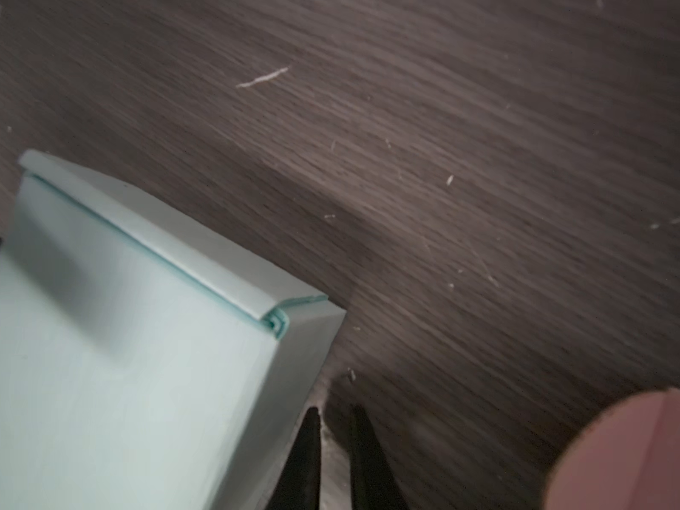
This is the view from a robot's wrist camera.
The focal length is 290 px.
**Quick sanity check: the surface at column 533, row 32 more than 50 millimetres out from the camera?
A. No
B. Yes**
B

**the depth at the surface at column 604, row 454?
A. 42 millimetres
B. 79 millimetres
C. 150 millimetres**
B

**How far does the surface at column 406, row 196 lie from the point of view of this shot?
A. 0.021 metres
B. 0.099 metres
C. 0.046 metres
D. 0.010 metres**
B

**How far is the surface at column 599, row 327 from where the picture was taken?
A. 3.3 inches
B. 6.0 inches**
A

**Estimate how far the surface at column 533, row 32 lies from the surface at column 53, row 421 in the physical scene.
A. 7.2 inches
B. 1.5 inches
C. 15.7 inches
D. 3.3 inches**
A

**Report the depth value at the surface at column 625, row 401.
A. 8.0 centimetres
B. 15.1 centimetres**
A

